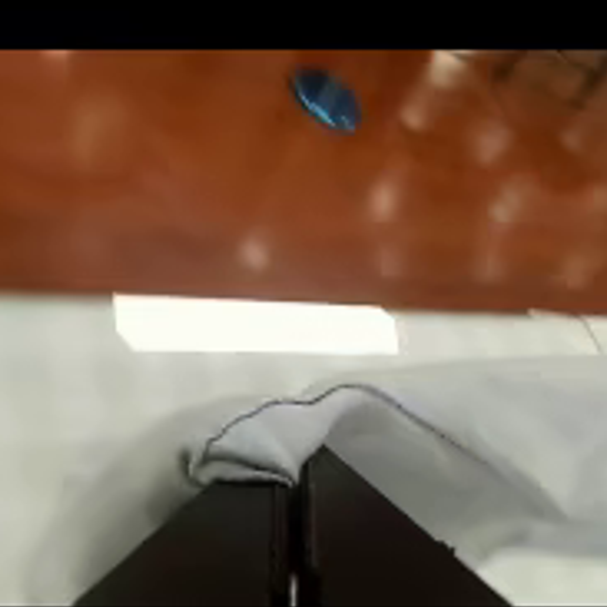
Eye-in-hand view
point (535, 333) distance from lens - 1041mm.
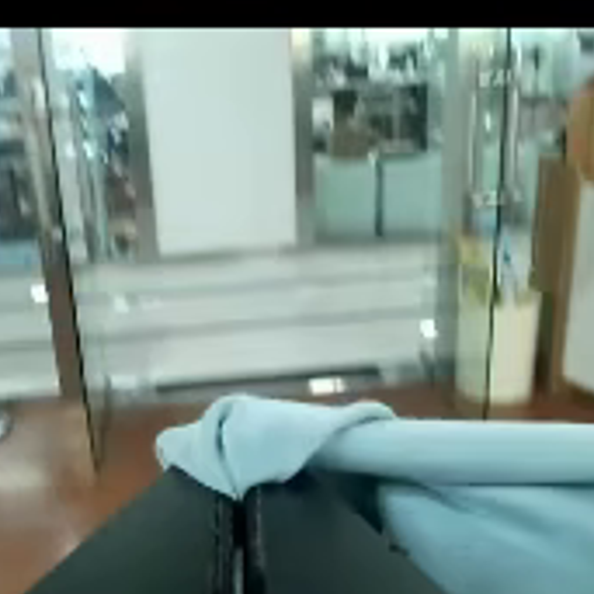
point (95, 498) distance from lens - 1251mm.
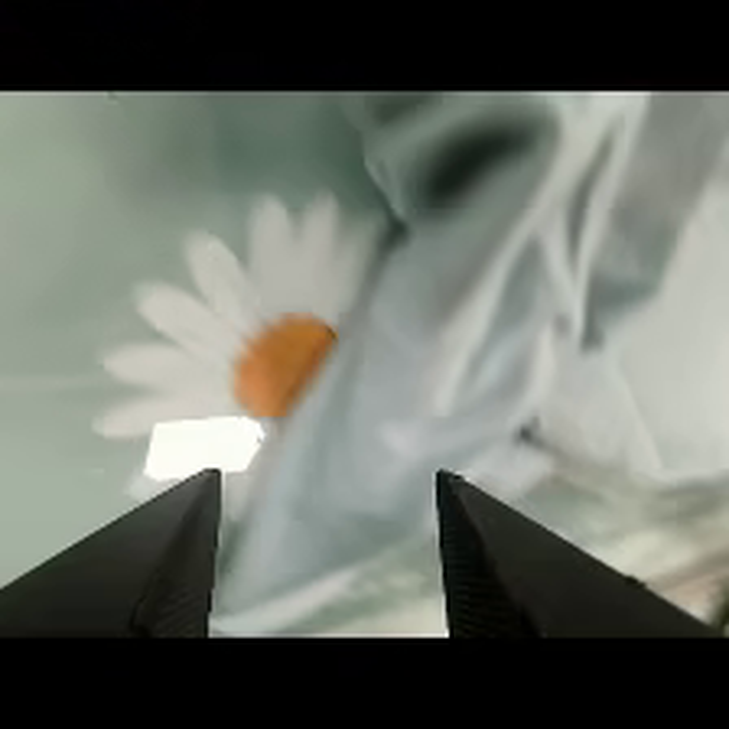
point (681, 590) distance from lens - 528mm.
